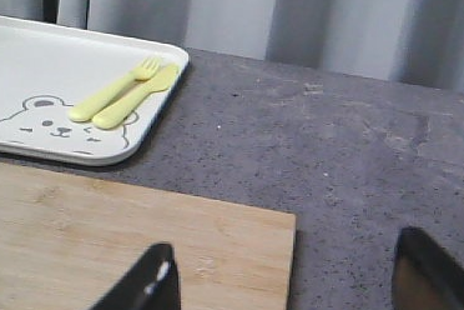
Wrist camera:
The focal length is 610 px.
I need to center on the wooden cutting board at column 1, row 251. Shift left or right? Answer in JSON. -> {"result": "left"}
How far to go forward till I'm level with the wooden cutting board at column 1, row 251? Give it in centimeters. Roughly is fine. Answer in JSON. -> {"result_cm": 22}
